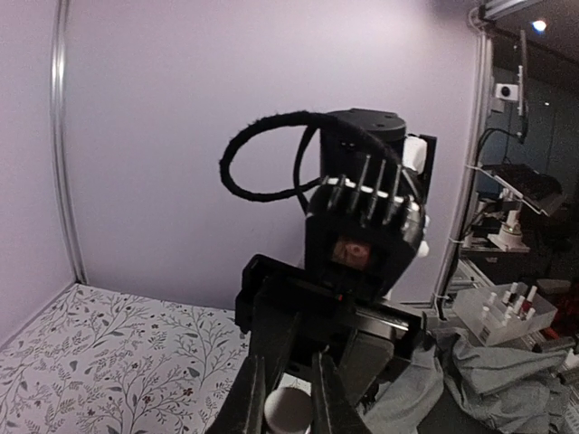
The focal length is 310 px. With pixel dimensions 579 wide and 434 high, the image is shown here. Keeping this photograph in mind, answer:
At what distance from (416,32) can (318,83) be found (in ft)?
0.829

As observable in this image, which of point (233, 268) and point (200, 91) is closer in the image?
point (200, 91)

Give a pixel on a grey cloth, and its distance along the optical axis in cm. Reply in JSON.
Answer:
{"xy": [479, 380], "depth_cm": 42.1}

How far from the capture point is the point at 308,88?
0.606 meters

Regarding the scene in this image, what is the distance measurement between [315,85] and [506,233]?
106.1 centimetres

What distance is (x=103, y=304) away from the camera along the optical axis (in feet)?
2.177

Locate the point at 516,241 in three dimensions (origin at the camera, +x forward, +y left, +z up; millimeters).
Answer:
(1053, -969, -123)

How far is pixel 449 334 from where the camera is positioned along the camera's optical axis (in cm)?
48.8

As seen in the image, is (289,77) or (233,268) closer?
(289,77)

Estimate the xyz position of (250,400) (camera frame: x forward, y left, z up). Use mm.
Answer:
(67, 9, -47)

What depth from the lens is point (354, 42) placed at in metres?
0.569

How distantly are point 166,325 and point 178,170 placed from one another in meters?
0.354

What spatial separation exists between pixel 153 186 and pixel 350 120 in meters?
0.617

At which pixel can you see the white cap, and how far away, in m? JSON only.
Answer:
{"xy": [288, 409], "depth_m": 0.069}

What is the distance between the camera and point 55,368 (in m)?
0.436

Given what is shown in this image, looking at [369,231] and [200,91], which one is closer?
[369,231]

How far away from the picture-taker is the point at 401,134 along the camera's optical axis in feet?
0.592

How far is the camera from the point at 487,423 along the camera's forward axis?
368mm

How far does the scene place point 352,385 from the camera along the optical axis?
0.382 ft
